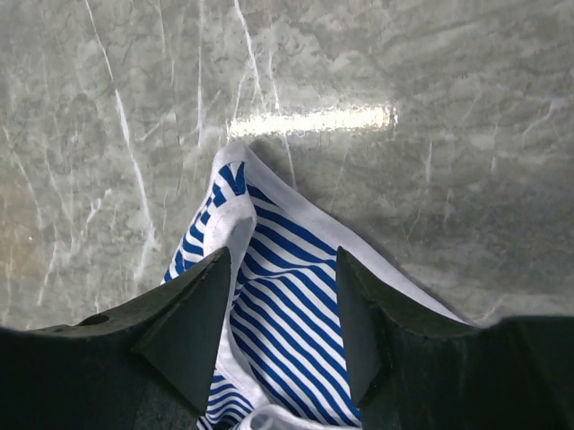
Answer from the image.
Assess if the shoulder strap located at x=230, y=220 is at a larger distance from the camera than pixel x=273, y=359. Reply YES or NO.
NO
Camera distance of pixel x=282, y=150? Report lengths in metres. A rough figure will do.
0.18 m
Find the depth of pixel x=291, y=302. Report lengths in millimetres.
189 mm
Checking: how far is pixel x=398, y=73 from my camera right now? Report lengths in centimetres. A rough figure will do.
15 cm
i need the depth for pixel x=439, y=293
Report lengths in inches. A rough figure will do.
6 in
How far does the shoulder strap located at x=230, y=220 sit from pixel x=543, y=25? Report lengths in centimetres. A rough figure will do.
14 cm
